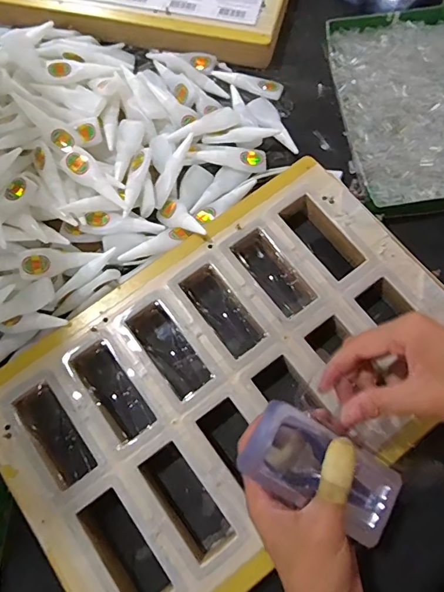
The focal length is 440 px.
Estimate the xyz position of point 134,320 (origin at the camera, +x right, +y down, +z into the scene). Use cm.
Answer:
(-8.3, 2.4, 41.8)

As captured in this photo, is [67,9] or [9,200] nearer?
[9,200]

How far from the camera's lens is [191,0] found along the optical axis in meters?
0.539

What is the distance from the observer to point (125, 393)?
0.400 meters

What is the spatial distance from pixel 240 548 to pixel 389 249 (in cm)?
30.0

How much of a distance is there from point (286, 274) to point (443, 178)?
8.40 inches

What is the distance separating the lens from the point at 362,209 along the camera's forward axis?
44.2 cm

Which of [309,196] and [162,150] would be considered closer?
[309,196]

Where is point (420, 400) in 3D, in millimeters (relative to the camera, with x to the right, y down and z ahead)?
(128, 67, 284)

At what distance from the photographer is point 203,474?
37.5cm

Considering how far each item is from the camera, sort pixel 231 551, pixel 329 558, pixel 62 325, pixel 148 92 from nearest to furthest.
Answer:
pixel 329 558
pixel 231 551
pixel 62 325
pixel 148 92

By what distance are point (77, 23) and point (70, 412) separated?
1.574ft

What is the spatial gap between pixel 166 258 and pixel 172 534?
244 mm

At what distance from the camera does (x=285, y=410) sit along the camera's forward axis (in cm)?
30.3

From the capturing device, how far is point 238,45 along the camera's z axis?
1.747ft

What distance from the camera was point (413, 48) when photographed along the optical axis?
52.9 cm

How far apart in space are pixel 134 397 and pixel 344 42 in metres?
0.477

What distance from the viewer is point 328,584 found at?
0.271 m

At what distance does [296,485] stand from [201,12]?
0.530 meters

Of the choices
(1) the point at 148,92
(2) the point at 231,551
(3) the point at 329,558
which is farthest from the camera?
(1) the point at 148,92

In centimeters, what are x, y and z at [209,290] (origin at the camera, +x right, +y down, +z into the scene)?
(-1.2, -0.5, 42.7)

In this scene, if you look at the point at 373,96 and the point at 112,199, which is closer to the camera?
the point at 112,199

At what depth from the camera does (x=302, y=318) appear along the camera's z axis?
413mm
